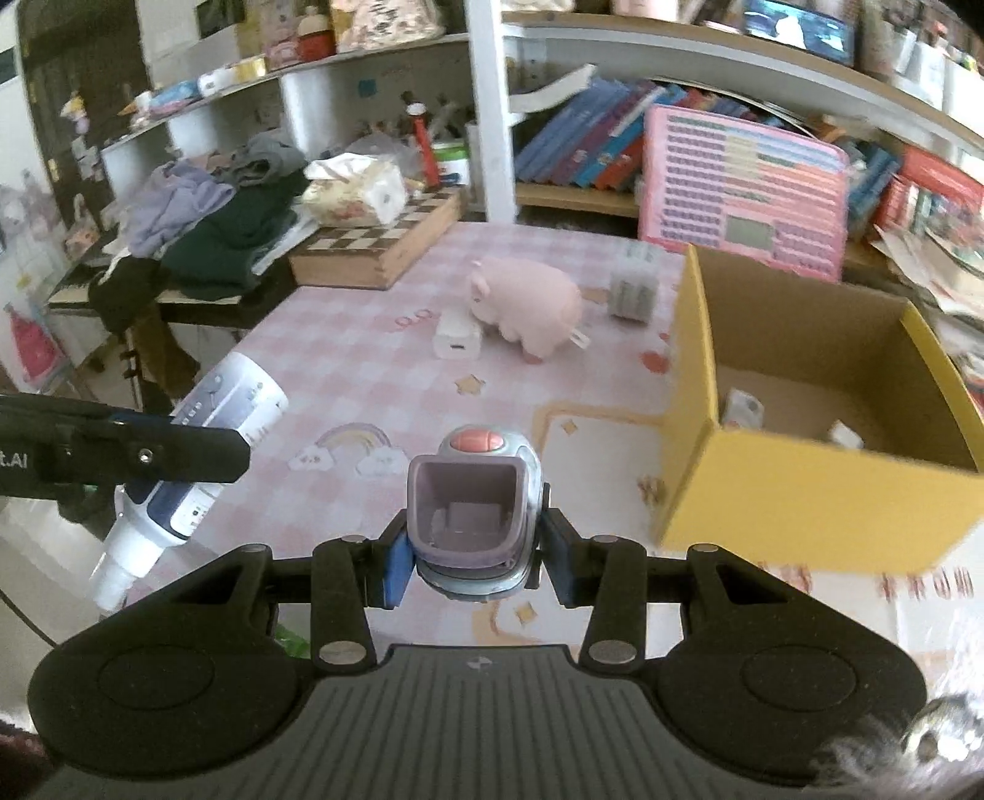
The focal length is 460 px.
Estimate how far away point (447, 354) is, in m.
0.431
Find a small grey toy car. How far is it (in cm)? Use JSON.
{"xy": [474, 511], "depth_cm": 13.2}
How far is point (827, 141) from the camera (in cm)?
43.9
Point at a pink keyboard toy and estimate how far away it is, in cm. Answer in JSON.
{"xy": [745, 197], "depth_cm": 51.3}
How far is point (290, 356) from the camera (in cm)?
46.3
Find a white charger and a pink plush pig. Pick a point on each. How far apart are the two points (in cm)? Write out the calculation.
White charger: pixel (456, 336), depth ≈ 41.8 cm
Pink plush pig: pixel (529, 305), depth ≈ 38.7 cm
Offset across the image ≈ 6.8 cm
Depth offset = 41.8 − 38.7 = 3.1 cm
Straight-line distance = √(offset across the image² + depth offset²) = √(6.8² + 3.1²) = 7.5 cm
